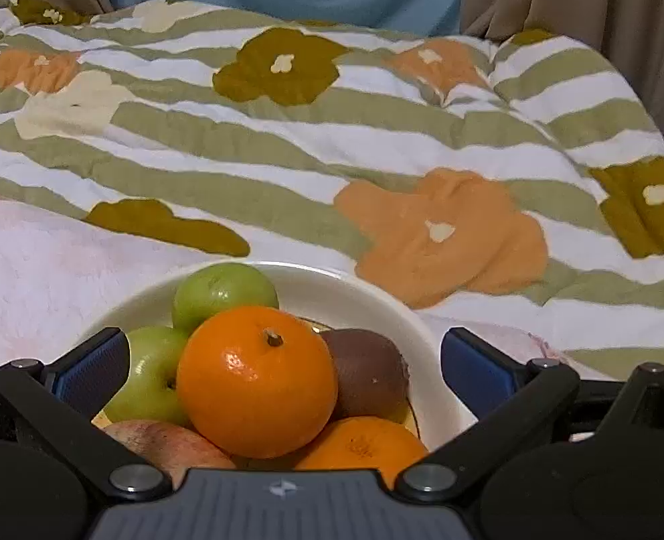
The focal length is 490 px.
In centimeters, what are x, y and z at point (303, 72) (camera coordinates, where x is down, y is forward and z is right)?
(-34.5, 82.6, -4.6)

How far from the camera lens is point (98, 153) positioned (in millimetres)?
738

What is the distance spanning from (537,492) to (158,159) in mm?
755

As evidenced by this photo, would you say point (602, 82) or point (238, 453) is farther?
point (602, 82)

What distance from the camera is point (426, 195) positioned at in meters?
0.67

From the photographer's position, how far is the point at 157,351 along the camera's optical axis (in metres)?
0.20

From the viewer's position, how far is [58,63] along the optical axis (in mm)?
910

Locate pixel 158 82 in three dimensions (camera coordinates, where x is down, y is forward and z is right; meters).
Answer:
(-0.357, 0.872, -0.330)

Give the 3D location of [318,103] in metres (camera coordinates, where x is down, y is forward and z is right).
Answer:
(-0.265, 0.769, -0.019)

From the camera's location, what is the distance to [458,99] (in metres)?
0.84

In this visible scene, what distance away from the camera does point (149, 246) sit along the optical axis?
34.8 cm

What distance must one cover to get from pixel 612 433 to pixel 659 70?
1339 millimetres

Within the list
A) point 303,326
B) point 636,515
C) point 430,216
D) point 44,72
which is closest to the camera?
point 636,515

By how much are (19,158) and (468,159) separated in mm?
752

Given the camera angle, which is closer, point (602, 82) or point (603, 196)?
point (603, 196)

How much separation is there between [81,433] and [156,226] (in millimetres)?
585

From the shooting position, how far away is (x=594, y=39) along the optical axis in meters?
0.98

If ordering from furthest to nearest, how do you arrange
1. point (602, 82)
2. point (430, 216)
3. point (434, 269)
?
1. point (602, 82)
2. point (430, 216)
3. point (434, 269)

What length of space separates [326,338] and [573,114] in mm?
803

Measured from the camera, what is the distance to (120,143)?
2.456ft

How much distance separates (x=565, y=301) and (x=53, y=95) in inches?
38.21

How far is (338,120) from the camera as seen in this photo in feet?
2.45

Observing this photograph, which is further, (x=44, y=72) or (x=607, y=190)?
(x=44, y=72)
